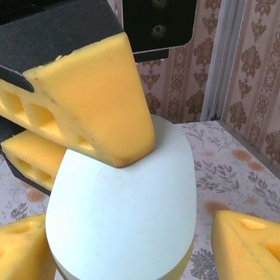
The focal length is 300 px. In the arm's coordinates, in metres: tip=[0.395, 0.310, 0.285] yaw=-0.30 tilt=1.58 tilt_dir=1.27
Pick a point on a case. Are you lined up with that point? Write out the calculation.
Case: at (123, 212)
Where the gripper would land if it went straight down: (136, 226)
Offset right in the image ≈ -0.006 m
Offset up in the image ≈ -0.011 m, ignoring height (the point only appears above the landing spot because of the viewpoint)
Image right, in the arm's axes = (cos(yaw), sin(yaw)) = (cos(-0.30), sin(-0.30)) = (0.955, -0.296)
Image up, in the arm's axes = (-sin(yaw), cos(yaw)) = (0.296, 0.955)
Move = offset right × image right + offset up × image up = -0.006 × (0.955, -0.296) + (-0.011) × (0.296, 0.955) = (-0.009, -0.009) m
New position = tip + move = (0.395, 0.310) + (-0.009, -0.009) = (0.386, 0.301) m
Length of the move = √((-0.009)² + (-0.009)²) = 0.013 m
Lined up (within 0.02 m)? 0.013 < 0.02, so yes
